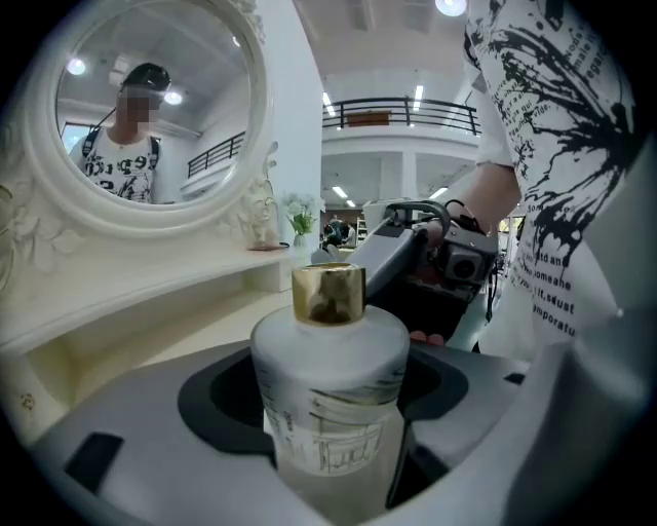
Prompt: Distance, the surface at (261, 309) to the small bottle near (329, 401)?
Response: Close to 24.0 cm.

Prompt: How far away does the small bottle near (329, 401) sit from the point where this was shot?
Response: Somewhere near 5.9 cm.

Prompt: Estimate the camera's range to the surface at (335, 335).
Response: It's about 7.8 cm away.

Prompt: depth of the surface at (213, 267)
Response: Estimated at 18.2 cm.

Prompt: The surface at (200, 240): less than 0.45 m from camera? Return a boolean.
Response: True

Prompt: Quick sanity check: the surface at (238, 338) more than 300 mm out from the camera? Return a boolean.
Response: False

